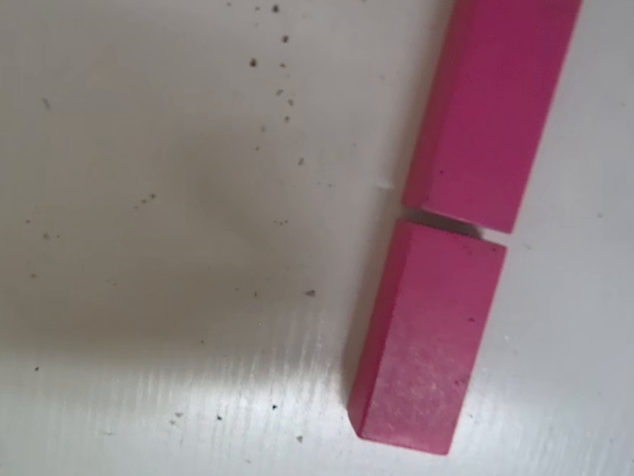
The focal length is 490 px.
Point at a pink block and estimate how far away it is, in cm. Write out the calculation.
Pixel: (439, 280)
Opposite edges: (394, 444), (452, 233)
Size in the image = √((452 - 394)² + (444 - 233)²) = 219 px
True size ≈ 5.9 cm
Distance from the camera = focal length · true size / size in the image = 490 · 5.9 / 219 = 13.2 cm
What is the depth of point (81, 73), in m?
0.13
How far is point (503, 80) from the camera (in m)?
0.13
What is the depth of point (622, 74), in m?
0.14
